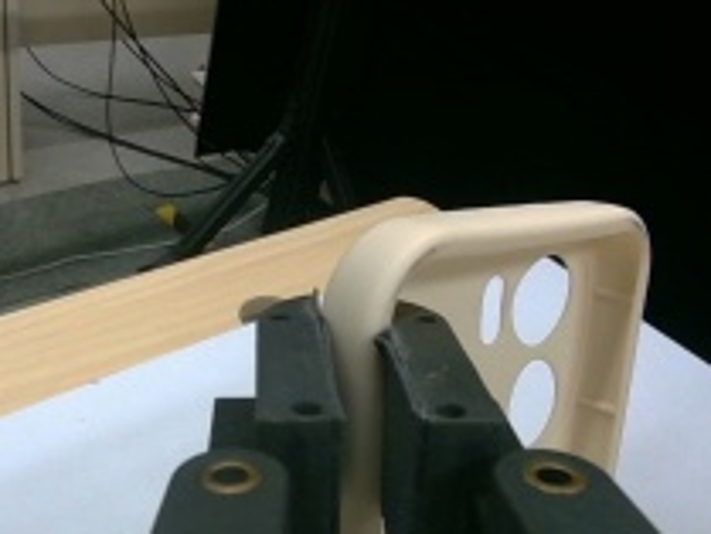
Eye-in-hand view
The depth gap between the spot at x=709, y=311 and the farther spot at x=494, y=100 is 197 mm.
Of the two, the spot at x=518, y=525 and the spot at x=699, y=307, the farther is the spot at x=699, y=307.
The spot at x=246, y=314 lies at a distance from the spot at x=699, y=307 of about 777 mm.
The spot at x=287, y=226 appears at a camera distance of 1689 mm.
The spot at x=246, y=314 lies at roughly 524 mm from the camera.
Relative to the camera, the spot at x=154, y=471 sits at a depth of 371 mm.
